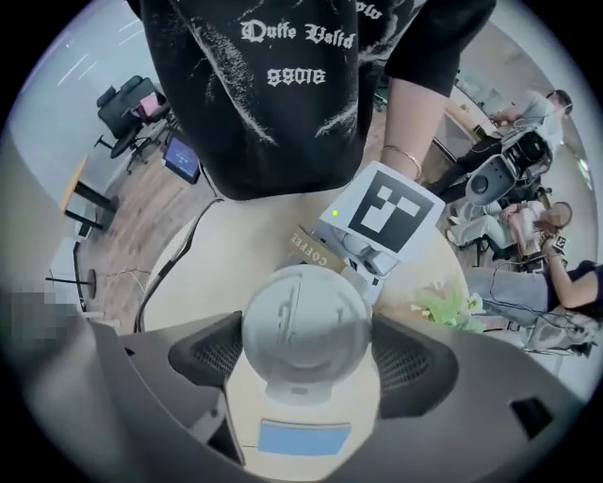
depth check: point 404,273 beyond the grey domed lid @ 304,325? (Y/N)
Y.
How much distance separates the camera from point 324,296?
Roughly 0.076 meters.
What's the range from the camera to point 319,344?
Roughly 0.069 meters.
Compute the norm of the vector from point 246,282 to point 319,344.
Roughly 0.239 meters.
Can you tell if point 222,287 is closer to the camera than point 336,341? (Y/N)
N.
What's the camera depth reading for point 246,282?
Roughly 0.270 meters.
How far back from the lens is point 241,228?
Roughly 0.296 meters.
